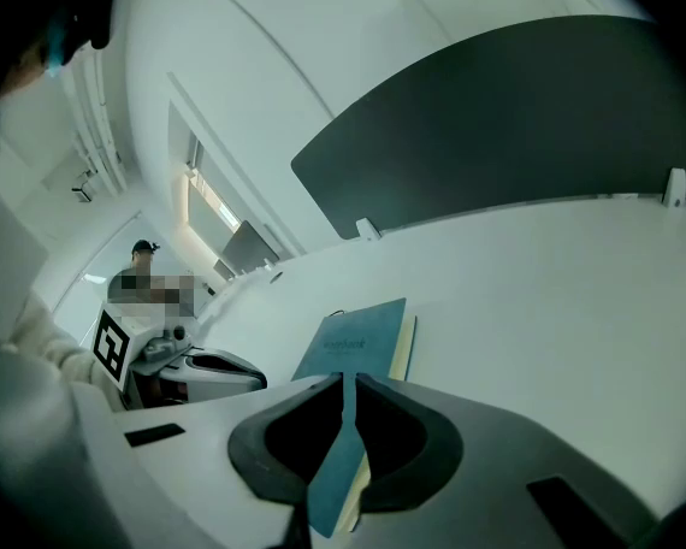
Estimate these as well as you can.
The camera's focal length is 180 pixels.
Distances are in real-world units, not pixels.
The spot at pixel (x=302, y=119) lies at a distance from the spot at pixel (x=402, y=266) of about 469 millimetres.
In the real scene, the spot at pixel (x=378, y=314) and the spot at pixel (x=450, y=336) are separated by 80 millimetres, point to point.
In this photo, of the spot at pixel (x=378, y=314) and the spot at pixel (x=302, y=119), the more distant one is the spot at pixel (x=302, y=119).
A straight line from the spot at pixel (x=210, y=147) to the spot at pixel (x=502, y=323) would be 1064 millimetres long.
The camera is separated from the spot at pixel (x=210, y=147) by 608 millimetres.
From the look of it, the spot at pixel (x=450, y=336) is 163 millimetres from the camera.
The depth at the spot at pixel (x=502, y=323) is 138 millimetres.
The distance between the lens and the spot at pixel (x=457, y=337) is 157 millimetres.
